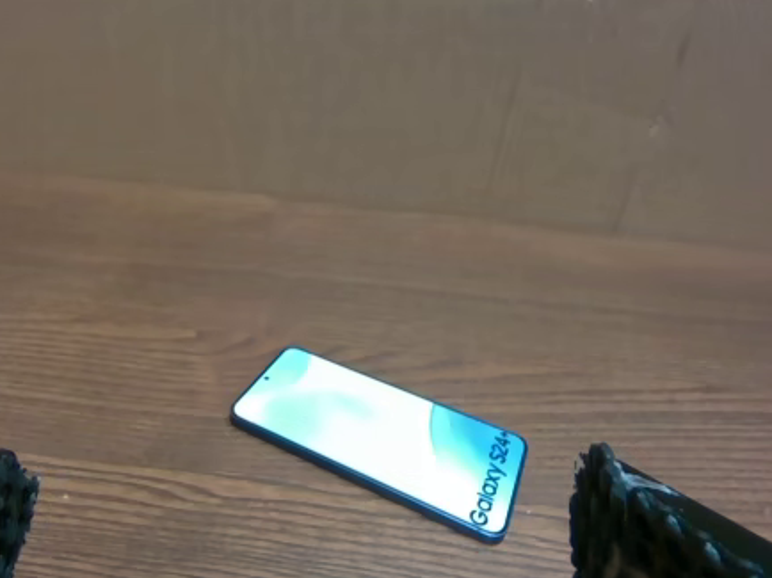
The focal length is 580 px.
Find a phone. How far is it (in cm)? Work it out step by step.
Position in the image: (440, 461)
Endpoints: (254, 382), (514, 494)
Apparent size = sqrt((514 - 254)**2 + (494 - 382)**2) = 283 px
Physical size ~ 15.7 cm
Distance = focal length * physical size / apparent size = 580 * 15.7 / 283 = 32.2 cm
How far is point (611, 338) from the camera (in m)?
0.438
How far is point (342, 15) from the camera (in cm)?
53.5
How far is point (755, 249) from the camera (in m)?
0.600
